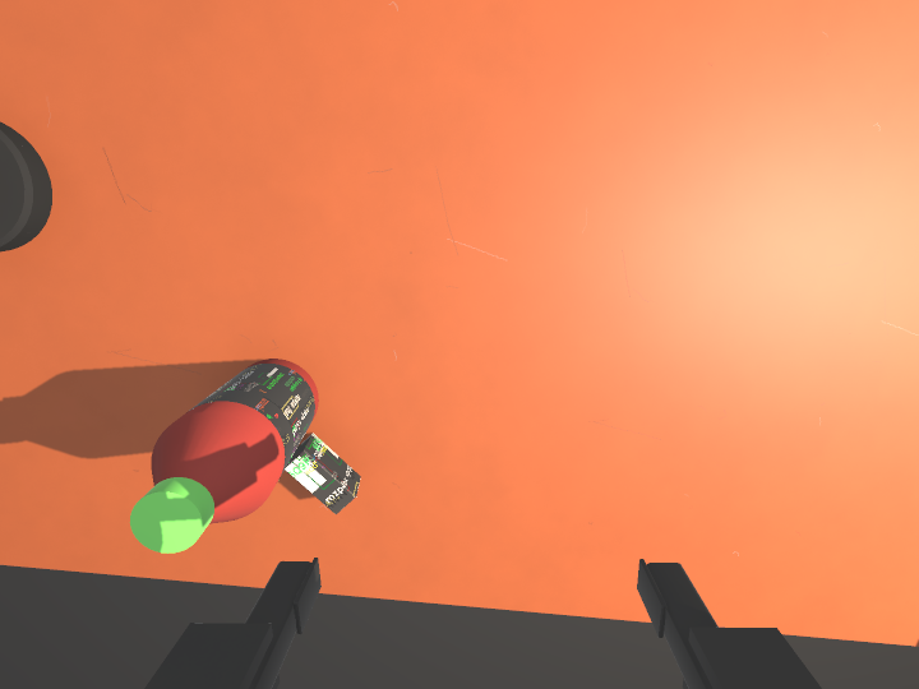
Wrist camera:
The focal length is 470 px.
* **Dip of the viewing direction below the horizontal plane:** 77°
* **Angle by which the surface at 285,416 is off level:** 90°
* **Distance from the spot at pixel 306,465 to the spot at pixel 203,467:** 12.7 cm
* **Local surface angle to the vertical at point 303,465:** 90°
